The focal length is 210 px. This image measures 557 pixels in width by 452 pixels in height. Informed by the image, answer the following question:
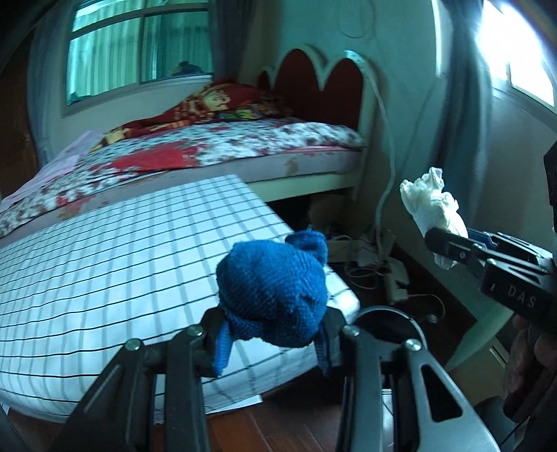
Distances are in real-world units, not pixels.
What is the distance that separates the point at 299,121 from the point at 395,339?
49.88 inches

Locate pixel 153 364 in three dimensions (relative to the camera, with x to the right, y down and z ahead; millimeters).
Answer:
(-44, 47, 59)

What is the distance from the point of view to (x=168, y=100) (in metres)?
1.49

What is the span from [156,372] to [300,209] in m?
1.15

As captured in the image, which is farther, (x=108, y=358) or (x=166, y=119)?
(x=166, y=119)

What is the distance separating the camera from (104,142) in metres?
0.95

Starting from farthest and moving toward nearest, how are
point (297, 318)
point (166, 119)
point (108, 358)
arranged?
point (166, 119)
point (108, 358)
point (297, 318)

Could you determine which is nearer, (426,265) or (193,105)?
(426,265)

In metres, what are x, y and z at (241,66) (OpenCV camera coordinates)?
(-0.290, -1.633, 1.546)

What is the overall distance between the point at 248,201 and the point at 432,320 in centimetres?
86.3

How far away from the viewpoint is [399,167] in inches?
32.46

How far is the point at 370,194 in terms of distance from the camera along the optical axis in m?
1.02

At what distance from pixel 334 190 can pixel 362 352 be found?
102.8cm

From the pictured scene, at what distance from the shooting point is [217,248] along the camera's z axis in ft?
1.16

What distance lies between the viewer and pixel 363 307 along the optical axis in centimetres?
75.6

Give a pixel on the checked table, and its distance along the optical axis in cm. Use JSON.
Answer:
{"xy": [122, 250], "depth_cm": 34.0}

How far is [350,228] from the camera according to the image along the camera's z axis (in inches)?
40.06

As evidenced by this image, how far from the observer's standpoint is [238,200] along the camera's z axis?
1.620ft
